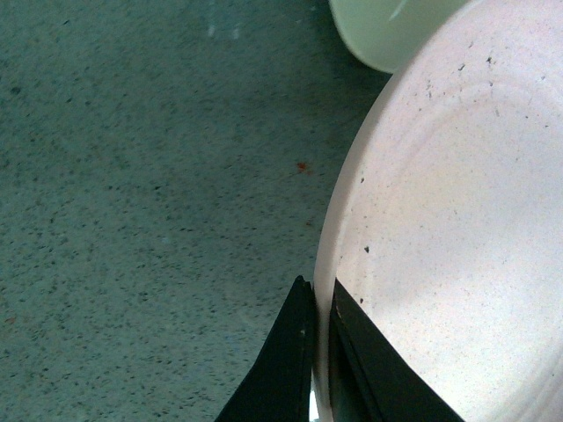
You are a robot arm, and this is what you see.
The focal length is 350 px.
**Question:** Tell me the distance between the camera and the spot at (x=171, y=404). Use metres. Tell me briefly.
**Answer:** The spot at (x=171, y=404) sits about 0.229 m away.

**Question:** Tell me the distance between the camera and the spot at (x=265, y=281). Use metres. Tell me briefly.
**Answer:** The spot at (x=265, y=281) sits about 0.251 m away.

**Question:** Tell me the distance between the camera and the spot at (x=356, y=45). Use metres. Tell me briefly.
**Answer:** The spot at (x=356, y=45) sits about 0.263 m away.

**Question:** Tell me the distance between the camera and the spot at (x=514, y=279). Use metres. Tell me briefly.
**Answer:** The spot at (x=514, y=279) sits about 0.146 m away.

**Question:** Tell me the distance between the camera and the spot at (x=456, y=360). Use metres. Tell me briefly.
**Answer:** The spot at (x=456, y=360) sits about 0.139 m away.

**Question:** Tell me the distance between the camera and the spot at (x=26, y=124). Use metres. Tell me briefly.
**Answer:** The spot at (x=26, y=124) sits about 0.223 m away.

**Question:** is the spot at (x=424, y=311) closer than 0.2 m to the camera
Write 1 for yes and 0 for no.
**Answer:** 1

**Question:** need distance the spot at (x=171, y=404) to the spot at (x=514, y=279)
Use metres. Tell me briefly.
**Answer:** It comes to 0.213 m.

